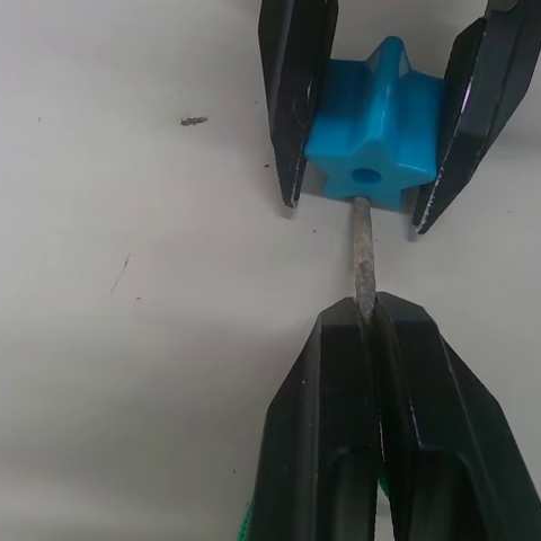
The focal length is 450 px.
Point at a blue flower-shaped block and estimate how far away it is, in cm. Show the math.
Pixel: (369, 126)
Edges: (364, 196), (394, 37)
Span in the image = sqrt((394 - 364)**2 + (196 - 37)**2) = 162 px
Physical span ~ 3.8 cm
Distance from the camera = focal length * physical span / span in the image = 450 * 3.8 / 162 = 10.6 cm
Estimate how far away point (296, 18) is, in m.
0.094
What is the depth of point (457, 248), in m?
0.118
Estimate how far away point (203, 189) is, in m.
0.119
